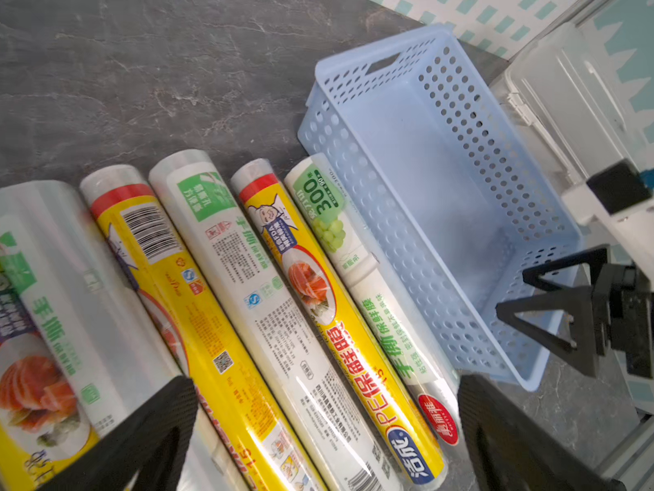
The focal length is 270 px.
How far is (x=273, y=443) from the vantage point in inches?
7.30

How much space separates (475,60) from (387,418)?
25.07 inches

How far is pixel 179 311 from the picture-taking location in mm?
183

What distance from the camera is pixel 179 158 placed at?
0.656ft

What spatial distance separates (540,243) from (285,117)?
404 millimetres

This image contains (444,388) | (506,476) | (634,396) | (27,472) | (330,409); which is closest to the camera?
(506,476)

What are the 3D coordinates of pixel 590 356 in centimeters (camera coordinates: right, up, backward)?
(20.6, -8.1, -22.1)

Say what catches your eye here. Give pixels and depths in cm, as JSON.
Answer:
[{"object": "light-blue basket", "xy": [350, 141], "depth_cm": 24.9}]

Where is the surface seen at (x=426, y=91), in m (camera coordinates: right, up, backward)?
(0.150, 0.220, -0.417)

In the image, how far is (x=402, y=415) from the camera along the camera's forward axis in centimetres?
23.6

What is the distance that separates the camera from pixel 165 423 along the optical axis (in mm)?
76

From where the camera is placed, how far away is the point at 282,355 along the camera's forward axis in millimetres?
201

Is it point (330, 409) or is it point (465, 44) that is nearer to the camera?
point (330, 409)

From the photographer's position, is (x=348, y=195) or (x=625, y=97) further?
(x=625, y=97)

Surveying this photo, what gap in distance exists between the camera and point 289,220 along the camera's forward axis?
9.34 inches

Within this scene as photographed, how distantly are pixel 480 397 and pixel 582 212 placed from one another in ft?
0.78

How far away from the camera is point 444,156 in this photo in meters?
0.42

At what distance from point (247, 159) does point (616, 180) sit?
31.1cm
